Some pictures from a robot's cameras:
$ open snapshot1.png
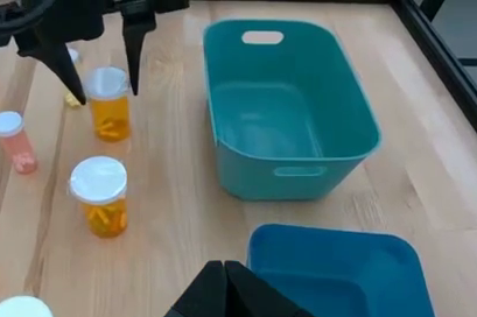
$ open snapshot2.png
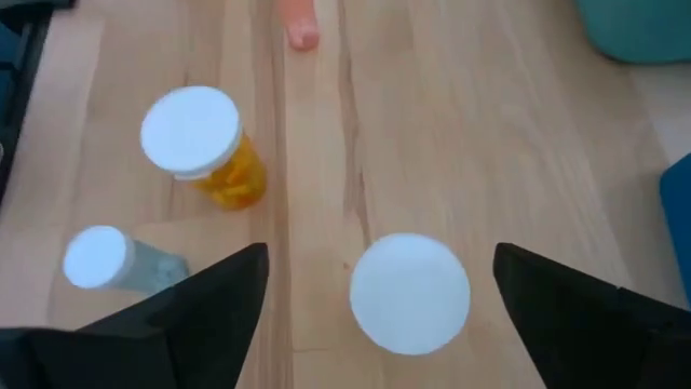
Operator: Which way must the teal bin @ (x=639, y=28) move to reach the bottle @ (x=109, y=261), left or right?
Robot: left
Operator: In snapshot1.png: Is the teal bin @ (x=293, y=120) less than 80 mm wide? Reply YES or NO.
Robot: NO
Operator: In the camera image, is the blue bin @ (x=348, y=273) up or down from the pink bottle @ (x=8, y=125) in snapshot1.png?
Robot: down
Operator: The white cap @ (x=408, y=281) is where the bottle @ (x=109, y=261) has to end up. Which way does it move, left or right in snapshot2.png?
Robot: right
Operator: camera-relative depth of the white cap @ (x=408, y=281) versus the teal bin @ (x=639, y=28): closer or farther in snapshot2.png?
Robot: closer
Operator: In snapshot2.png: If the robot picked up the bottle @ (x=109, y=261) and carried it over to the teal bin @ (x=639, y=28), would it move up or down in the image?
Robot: up
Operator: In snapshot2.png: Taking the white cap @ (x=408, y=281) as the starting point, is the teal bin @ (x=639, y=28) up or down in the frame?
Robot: up
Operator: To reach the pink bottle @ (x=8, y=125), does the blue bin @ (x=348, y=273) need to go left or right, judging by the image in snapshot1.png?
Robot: left
